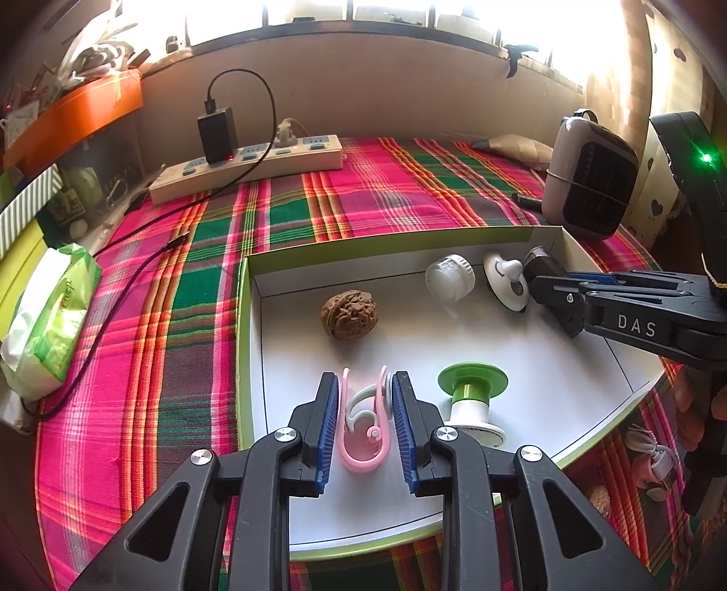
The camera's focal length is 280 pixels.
Input: Give the pink clip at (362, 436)'s coordinates in the camera frame, in cm, with axes x right, y down, z forward.
Output: (0.0, 5.3, 10.9)
Input: Taking the camera as the origin, where is the walnut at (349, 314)? Express it as x, y, z in cm along x right, y down, z forward.
Output: (-0.7, 0.3, 13.5)
